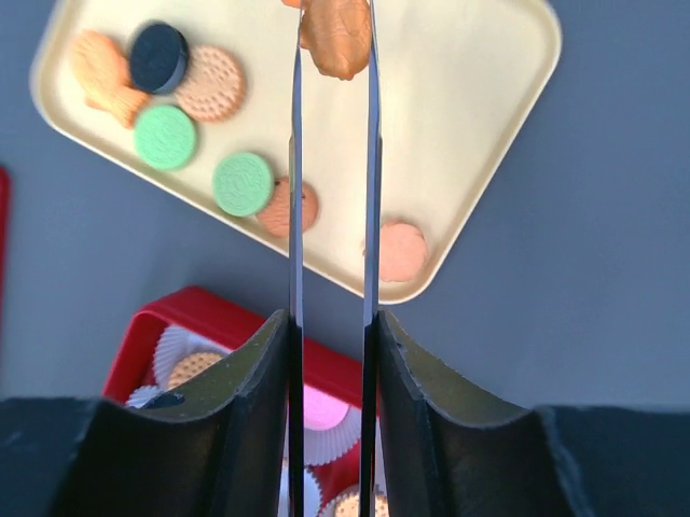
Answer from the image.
* **depth of the spot at pixel (330, 339):** 12.3 inches
* **depth of the brown-orange cookie near (340, 45):** 5.4 inches
* **depth of the spot at pixel (481, 73):** 11.0 inches
